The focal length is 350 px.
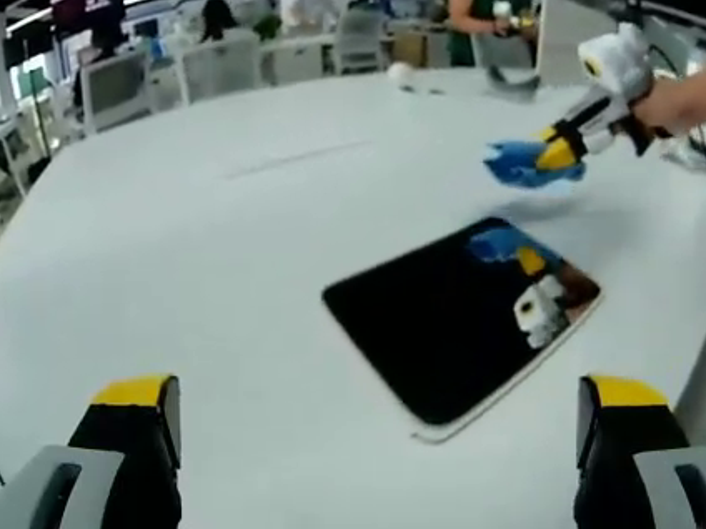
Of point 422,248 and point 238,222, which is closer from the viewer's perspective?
point 422,248

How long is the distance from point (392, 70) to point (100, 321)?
1.02 meters

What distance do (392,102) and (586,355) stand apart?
74.5cm

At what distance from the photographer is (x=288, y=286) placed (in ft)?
1.05

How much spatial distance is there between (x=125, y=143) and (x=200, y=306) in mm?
652

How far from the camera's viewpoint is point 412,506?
17.2 centimetres

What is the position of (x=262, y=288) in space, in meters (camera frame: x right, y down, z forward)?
(-0.084, 0.023, 0.320)

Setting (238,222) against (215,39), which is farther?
(215,39)

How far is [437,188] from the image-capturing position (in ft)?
1.48

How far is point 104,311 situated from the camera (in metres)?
0.29

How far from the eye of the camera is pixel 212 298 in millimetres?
309

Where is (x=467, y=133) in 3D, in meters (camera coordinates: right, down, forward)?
(0.217, -0.245, 0.614)

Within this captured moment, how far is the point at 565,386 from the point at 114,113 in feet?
7.05

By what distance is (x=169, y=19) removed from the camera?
14.290ft

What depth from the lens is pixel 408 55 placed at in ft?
12.58

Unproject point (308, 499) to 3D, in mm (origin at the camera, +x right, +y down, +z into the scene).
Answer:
(-28, 142, 177)

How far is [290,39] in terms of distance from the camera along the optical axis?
8.745 feet

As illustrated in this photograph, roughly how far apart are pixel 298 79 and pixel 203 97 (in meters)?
1.21

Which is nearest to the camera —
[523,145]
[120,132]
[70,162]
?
[523,145]

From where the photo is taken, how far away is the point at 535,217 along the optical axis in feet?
1.28

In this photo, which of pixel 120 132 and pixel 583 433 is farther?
pixel 120 132

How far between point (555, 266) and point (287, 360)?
0.874ft

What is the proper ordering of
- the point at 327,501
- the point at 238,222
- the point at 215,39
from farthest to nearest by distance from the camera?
the point at 215,39 > the point at 238,222 > the point at 327,501
